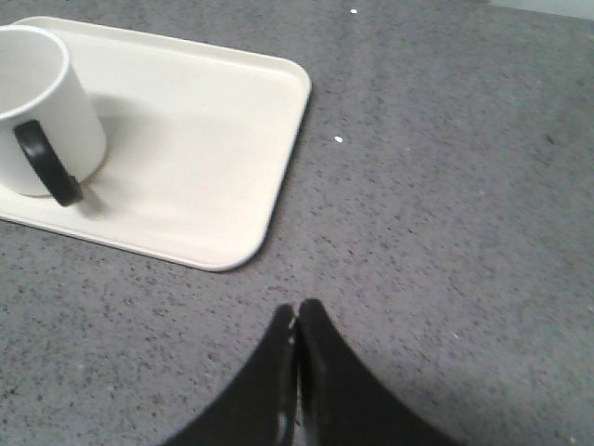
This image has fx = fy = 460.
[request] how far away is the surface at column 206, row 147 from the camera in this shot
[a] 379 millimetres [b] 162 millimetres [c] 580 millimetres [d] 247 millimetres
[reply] [a] 379 millimetres
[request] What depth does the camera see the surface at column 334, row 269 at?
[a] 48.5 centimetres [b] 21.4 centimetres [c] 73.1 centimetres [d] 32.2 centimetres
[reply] [d] 32.2 centimetres
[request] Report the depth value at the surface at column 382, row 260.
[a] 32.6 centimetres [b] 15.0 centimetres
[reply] [a] 32.6 centimetres
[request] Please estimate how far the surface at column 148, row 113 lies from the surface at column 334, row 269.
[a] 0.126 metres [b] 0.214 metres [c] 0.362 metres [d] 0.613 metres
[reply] [b] 0.214 metres
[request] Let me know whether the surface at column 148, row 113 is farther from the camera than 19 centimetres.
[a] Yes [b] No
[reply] [a] Yes
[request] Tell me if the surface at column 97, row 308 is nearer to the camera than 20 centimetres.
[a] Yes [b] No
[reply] [b] No
